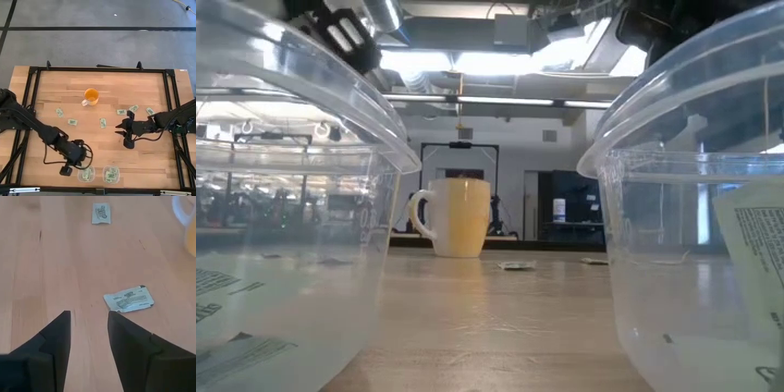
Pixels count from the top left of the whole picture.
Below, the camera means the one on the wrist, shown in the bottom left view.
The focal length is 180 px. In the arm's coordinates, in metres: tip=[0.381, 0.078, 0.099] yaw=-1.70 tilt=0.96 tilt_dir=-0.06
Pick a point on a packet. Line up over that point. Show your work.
Packet: at (129, 299)
Where the gripper would land: (91, 363)
Gap right in the image ≈ 0.053 m
Gap up in the image ≈ 0.079 m
Image right, in the arm's axes = (cos(yaw), sin(yaw)) = (cos(-1.70), sin(-1.70)) = (-0.129, -0.992)
Image up, in the arm's axes = (-sin(yaw), cos(yaw)) = (0.992, -0.129)
Move = gap right × image right + gap up × image up = 0.053 × (-0.129, -0.992) + 0.079 × (0.992, -0.129) = (0.072, -0.063) m
New position = tip + move = (0.381, 0.078) + (0.072, -0.063) = (0.453, 0.015) m
Length of the move = √(0.072² + (-0.063)²) = 0.096 m
Lined up to begin with (within 0.02 m)? 0.096 ≥ 0.02, so no
